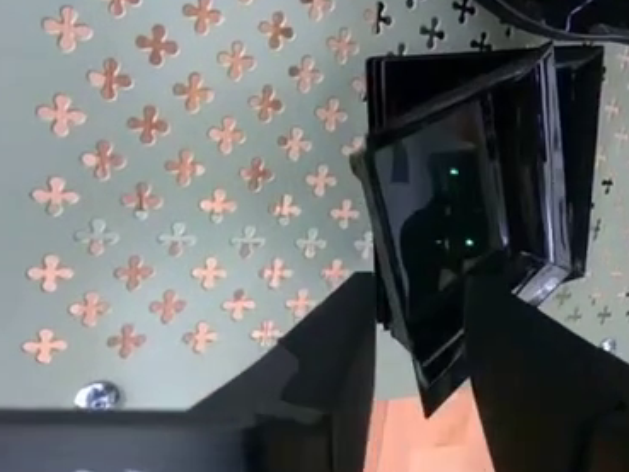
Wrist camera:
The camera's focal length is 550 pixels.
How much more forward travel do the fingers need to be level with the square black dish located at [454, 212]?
0.030 metres ahead.
